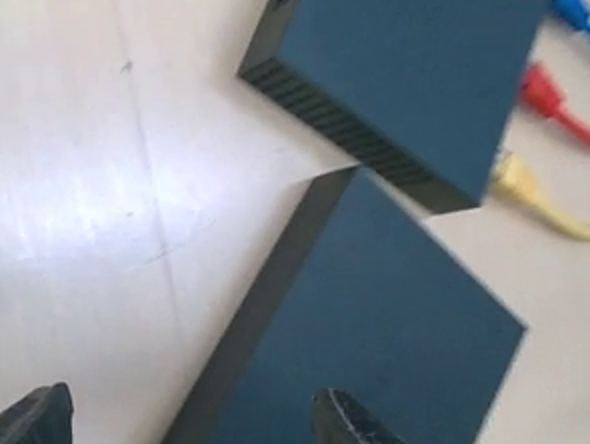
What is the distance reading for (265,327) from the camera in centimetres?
23.7

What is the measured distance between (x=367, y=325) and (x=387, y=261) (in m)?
0.02

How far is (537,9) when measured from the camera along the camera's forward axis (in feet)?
1.05

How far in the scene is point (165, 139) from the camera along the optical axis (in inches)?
9.90

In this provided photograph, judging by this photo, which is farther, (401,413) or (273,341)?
(401,413)

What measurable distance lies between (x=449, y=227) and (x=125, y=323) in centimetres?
14.1

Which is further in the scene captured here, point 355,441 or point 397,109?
point 397,109

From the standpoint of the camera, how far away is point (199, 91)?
0.26 metres

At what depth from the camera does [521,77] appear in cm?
31.3

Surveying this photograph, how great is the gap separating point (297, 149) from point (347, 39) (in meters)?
0.04

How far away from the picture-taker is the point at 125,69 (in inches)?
9.73

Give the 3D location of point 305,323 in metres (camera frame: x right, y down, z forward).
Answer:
(0.003, 0.032, 0.244)

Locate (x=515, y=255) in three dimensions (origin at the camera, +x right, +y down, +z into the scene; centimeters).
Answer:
(9.1, 1.5, 33.6)

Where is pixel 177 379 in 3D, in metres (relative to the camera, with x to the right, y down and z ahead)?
(-0.038, 0.050, 0.244)

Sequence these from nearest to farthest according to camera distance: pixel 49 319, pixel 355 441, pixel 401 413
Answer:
pixel 355 441 → pixel 49 319 → pixel 401 413

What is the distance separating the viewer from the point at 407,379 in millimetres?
265

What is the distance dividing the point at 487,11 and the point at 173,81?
12.2 centimetres

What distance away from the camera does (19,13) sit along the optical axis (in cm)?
23.0

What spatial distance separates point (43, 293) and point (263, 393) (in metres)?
0.07

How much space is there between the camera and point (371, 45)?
27.0 cm

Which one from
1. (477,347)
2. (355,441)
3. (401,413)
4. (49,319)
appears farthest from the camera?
(477,347)

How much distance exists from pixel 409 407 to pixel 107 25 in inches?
6.21

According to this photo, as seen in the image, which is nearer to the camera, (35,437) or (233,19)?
(35,437)
